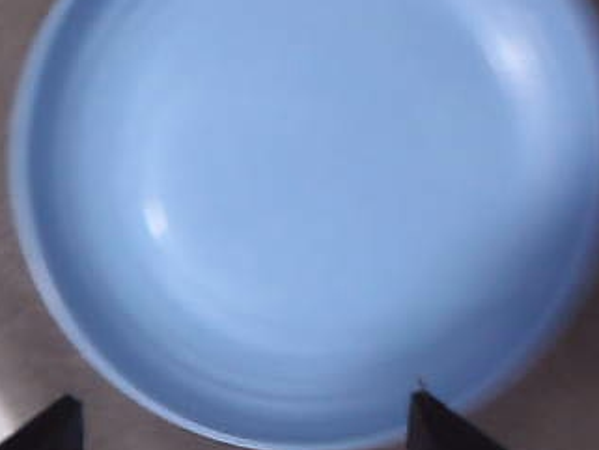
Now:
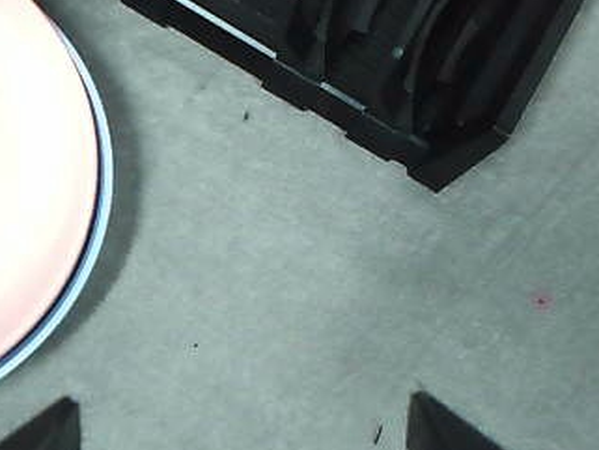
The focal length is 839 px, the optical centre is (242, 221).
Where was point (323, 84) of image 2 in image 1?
out of view
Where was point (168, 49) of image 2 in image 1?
out of view
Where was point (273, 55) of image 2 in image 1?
out of view
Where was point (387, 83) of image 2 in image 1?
out of view
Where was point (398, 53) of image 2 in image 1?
out of view
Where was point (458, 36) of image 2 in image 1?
out of view
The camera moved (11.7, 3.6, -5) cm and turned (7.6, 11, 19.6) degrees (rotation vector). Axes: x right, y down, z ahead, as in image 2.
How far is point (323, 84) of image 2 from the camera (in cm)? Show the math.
Match in image 1: out of view, so can't triangulate
Depth by eye ≈ 37.0 cm
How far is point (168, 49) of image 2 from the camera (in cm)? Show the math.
Match in image 1: out of view, so can't triangulate
Depth by eye ≈ 38.9 cm
